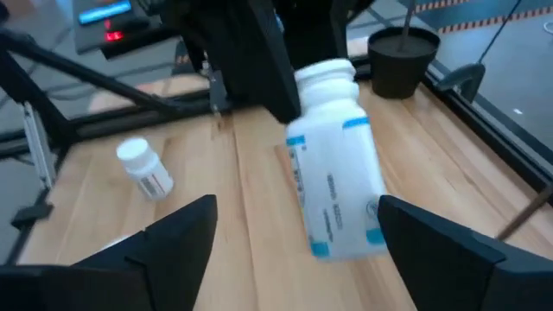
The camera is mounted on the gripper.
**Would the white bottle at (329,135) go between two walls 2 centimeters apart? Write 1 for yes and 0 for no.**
0

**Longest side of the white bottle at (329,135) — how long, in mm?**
I make the white bottle at (329,135) about 83 millimeters.

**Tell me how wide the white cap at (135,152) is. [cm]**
I'd estimate 4.1 centimeters.

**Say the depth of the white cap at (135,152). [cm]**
Roughly 38.5 centimeters.

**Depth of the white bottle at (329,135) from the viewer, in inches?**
I'd say 4.6 inches.

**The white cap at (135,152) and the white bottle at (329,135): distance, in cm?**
Straight line: 34.3 centimeters.

